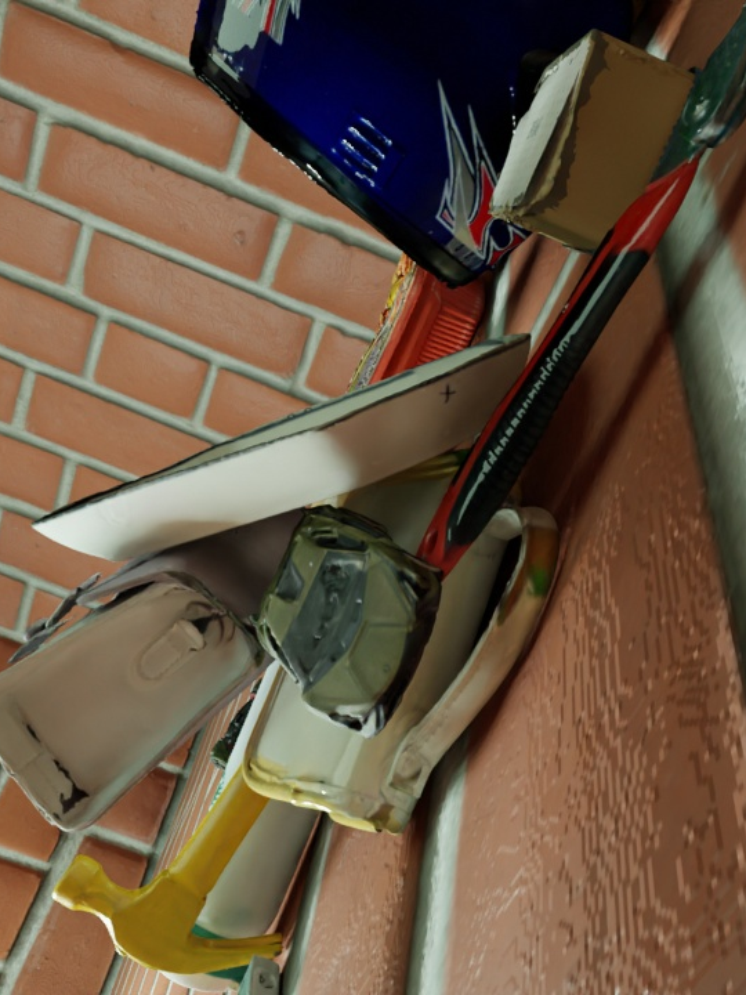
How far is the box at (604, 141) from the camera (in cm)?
60.2
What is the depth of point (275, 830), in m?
0.75
